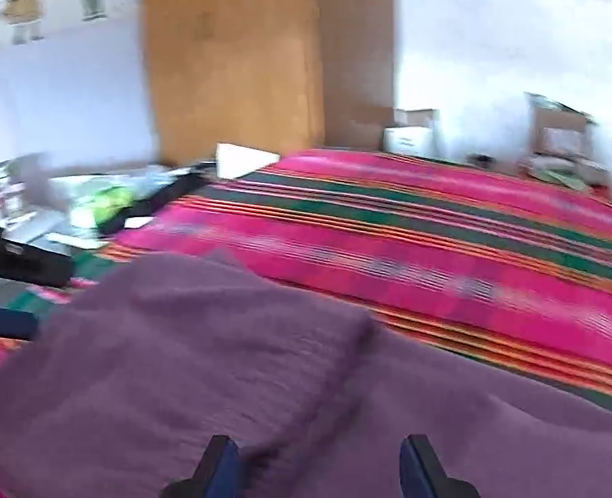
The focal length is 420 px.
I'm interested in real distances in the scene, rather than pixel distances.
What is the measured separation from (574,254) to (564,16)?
4.062 feet

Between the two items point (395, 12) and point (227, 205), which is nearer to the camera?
point (227, 205)

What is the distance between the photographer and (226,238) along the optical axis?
0.408 m

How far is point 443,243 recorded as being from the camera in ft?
1.224

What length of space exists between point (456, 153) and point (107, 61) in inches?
54.75

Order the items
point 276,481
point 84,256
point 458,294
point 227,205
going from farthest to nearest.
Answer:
1. point 227,205
2. point 84,256
3. point 458,294
4. point 276,481

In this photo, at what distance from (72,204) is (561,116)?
4.640 feet

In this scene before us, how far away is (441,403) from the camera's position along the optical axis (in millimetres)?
181

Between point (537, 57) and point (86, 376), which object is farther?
point (537, 57)

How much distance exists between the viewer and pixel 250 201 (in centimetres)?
50.4

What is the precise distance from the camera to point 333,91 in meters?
1.228

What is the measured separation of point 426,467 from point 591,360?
0.670 ft

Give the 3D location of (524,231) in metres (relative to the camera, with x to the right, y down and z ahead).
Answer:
(0.228, -0.027, 0.401)

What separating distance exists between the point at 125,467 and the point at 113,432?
0.024m

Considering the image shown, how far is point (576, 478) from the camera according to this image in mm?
126

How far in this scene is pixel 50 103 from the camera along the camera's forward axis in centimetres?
127.0

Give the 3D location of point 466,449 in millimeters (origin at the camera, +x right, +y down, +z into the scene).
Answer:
(69, 83, 154)

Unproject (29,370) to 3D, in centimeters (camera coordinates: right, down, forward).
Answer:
(-17.2, 6.5, 21.0)

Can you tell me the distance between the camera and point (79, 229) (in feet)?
2.885

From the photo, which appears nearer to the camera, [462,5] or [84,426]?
[84,426]

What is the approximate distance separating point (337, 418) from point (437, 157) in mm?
1509

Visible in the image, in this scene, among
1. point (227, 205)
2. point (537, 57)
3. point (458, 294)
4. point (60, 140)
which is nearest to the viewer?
point (458, 294)

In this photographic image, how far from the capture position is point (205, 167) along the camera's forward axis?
47.32 inches
